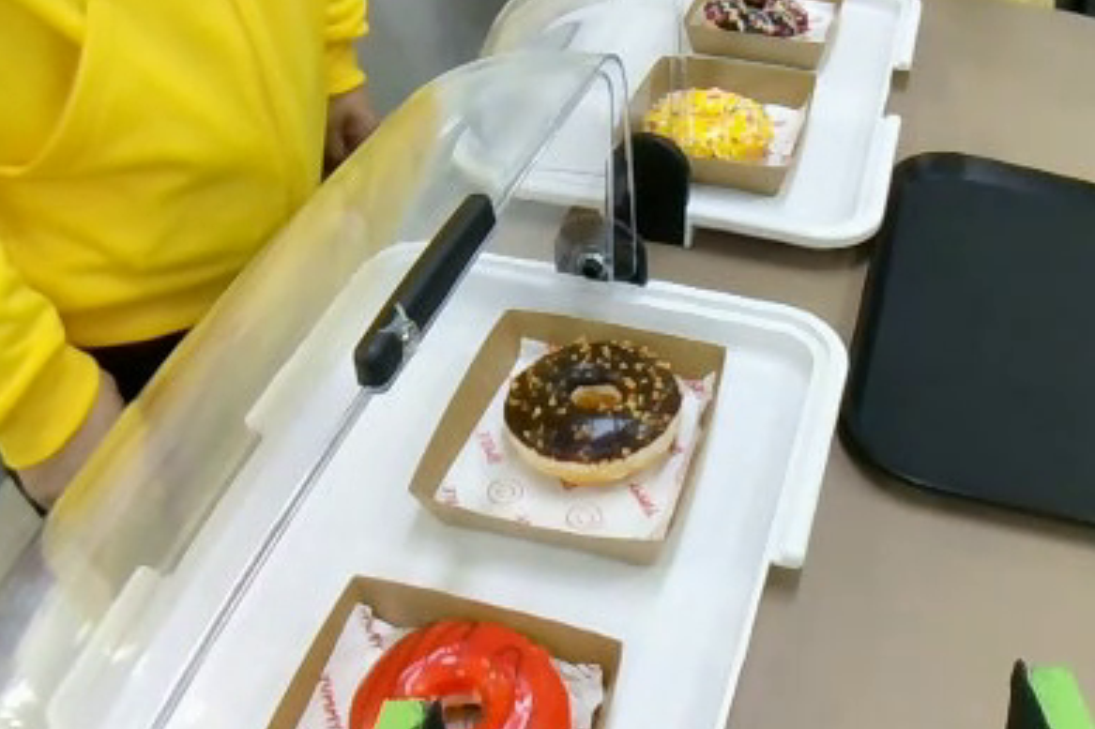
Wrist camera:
Q: Do you know how wide the chocolate-glazed donut located at (598,406) is? Tell me briefly.
A: For the chocolate-glazed donut located at (598,406), the width is 3.5 inches.
Q: Distance of the red donut located at (477,665) from the lens? Tell me briefly.
A: The distance between the lens and the red donut located at (477,665) is 15.9 inches.
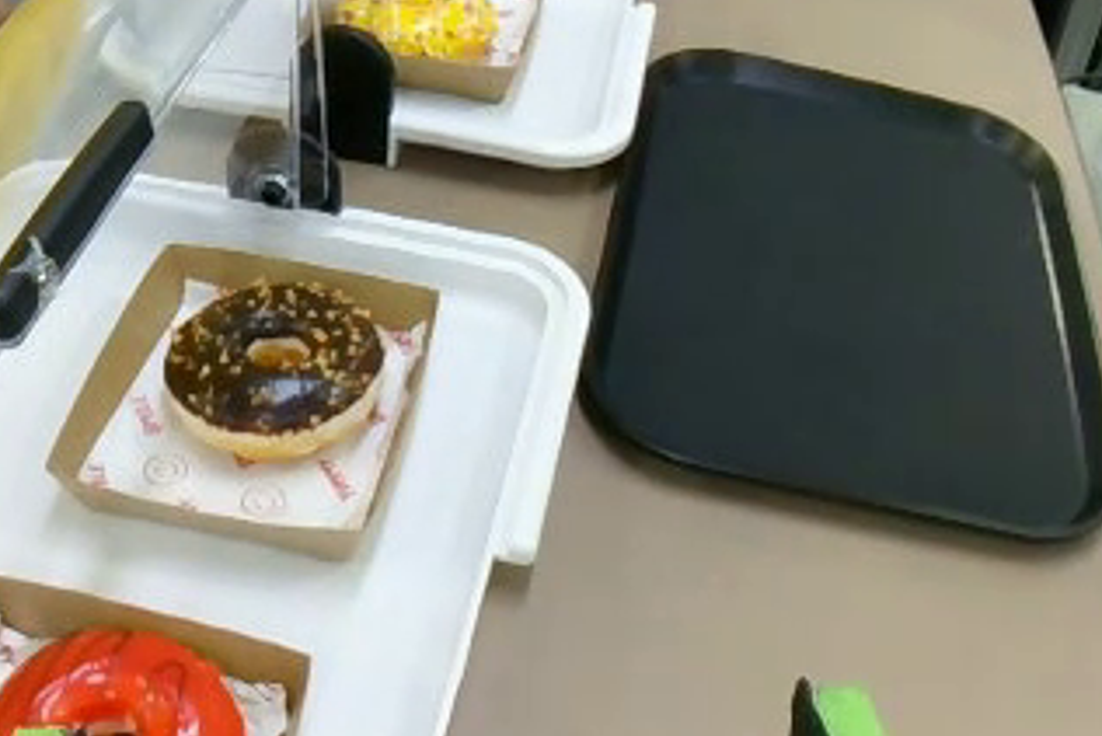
Q: Distance of the red donut located at (130,685) from the lens? Tell me briefly.
A: The distance between the lens and the red donut located at (130,685) is 15.9 inches.
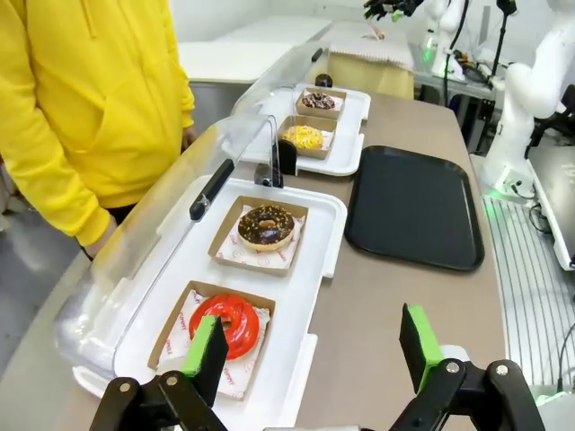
Q: Distance of the black tray located at (411,208) from the lens? Tell me briefly.
A: The distance between the lens and the black tray located at (411,208) is 24.2 inches.
